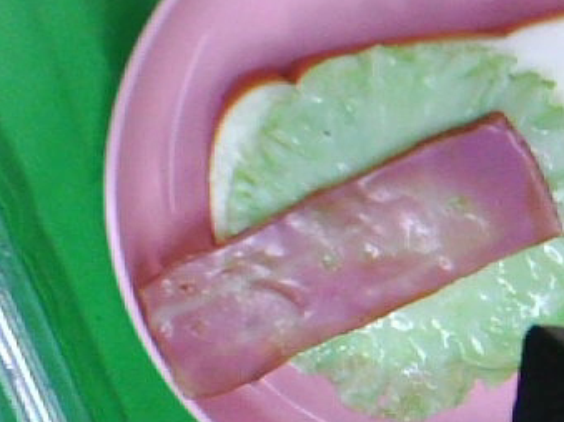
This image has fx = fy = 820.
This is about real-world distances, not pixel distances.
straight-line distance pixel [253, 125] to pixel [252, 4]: 3.8 cm
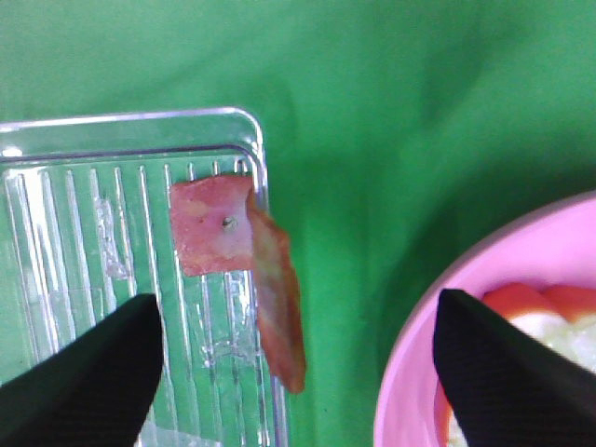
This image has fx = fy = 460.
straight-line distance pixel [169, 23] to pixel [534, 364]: 17.7 cm
